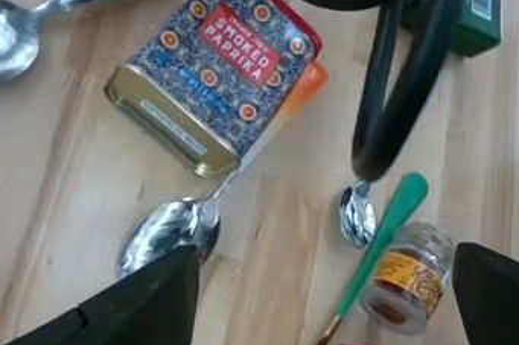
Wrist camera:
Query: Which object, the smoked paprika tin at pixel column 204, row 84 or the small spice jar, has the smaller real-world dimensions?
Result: The small spice jar
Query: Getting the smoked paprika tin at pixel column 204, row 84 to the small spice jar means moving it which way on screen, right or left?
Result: Right
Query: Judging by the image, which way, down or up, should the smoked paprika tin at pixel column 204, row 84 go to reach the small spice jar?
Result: Down
